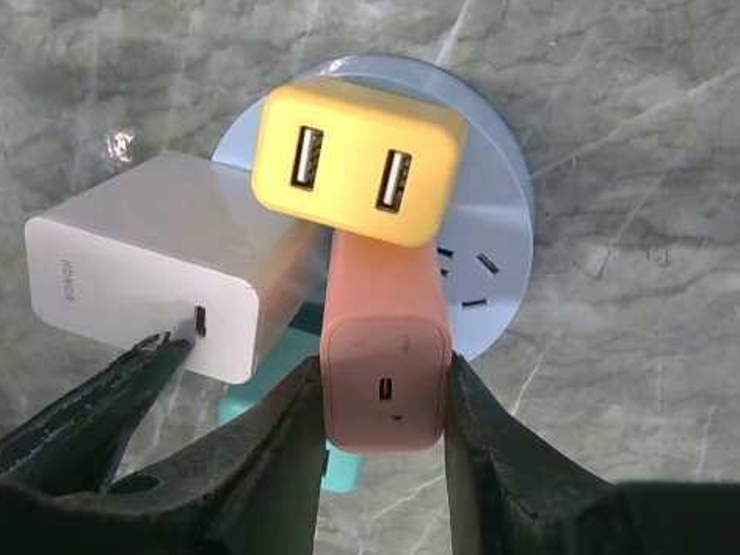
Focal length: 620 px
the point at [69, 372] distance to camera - 28 centimeters
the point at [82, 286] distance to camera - 14 centimeters
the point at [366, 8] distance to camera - 18 centimeters
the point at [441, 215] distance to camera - 12 centimeters
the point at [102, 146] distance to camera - 22 centimeters
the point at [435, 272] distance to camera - 14 centimeters
